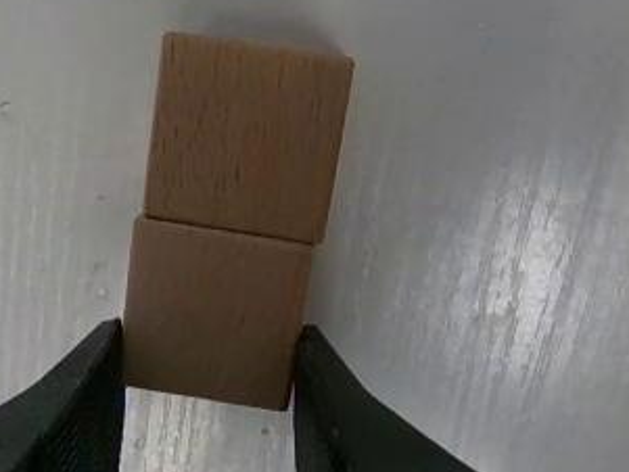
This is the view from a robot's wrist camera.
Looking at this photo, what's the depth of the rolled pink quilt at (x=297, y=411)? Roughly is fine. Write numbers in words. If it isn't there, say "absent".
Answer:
absent
So how far is the spot at pixel (x=452, y=36) from the spot at pixel (x=226, y=211)? Roughly is fine. Write numbers in words.
Answer:
six centimetres
is there a tan cube here
(yes/no)
Answer:
yes
